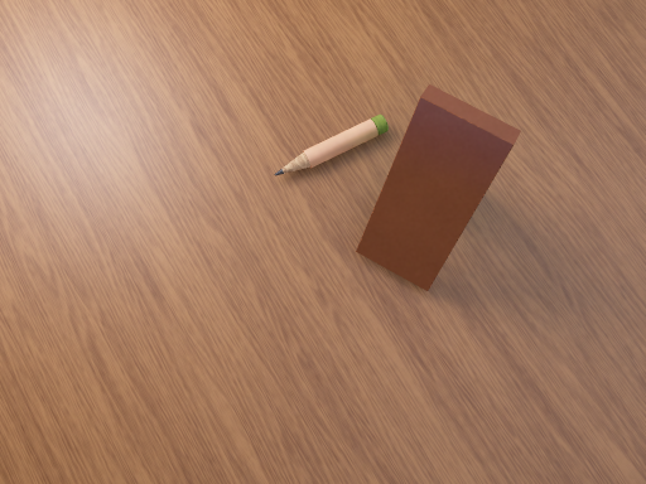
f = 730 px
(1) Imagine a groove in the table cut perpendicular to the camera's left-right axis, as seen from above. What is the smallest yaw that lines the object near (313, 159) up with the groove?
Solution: About 62 degrees
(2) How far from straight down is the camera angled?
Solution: About 16 degrees
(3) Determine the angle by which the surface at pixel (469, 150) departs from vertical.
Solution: About 25 degrees
